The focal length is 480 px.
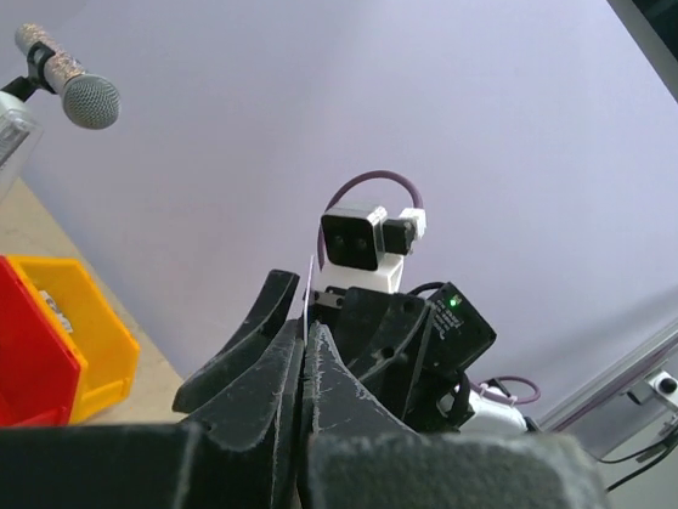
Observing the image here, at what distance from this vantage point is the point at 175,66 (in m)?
0.77

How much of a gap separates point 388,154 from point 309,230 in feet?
0.59

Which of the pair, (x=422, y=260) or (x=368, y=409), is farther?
(x=422, y=260)

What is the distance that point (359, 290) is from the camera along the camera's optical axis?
304mm

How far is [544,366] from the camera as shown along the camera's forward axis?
79.2cm

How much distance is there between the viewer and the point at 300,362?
10.8 cm

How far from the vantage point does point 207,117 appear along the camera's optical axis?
776mm

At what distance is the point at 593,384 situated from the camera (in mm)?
778

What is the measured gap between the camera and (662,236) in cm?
77.3

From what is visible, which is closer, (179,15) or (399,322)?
(399,322)

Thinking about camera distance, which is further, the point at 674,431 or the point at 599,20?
the point at 599,20

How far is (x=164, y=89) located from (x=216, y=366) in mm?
653

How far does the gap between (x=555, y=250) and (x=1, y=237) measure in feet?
2.69

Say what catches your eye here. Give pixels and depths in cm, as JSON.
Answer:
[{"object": "red bin", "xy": [21, 350], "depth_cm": 44.8}]

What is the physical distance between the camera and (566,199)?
77.4 centimetres

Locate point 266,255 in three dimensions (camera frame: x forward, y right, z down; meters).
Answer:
(0.796, -0.122, 0.002)

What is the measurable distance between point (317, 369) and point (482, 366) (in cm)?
74.1

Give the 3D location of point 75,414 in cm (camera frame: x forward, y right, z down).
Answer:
(46.7, -26.4, 16.1)
